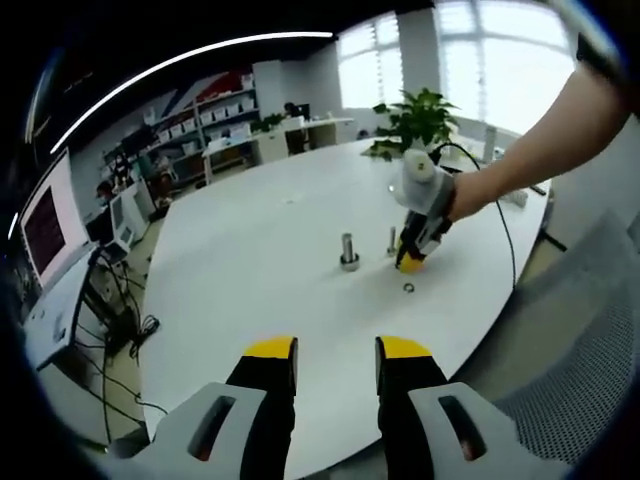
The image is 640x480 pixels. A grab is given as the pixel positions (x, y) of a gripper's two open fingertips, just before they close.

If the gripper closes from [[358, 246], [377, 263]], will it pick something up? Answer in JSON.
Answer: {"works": false, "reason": "finger_hits_object"}

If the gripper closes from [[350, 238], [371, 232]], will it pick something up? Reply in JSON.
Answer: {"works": false, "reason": "misses"}

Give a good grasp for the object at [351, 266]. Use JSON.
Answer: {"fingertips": [[333, 249], [361, 253]]}

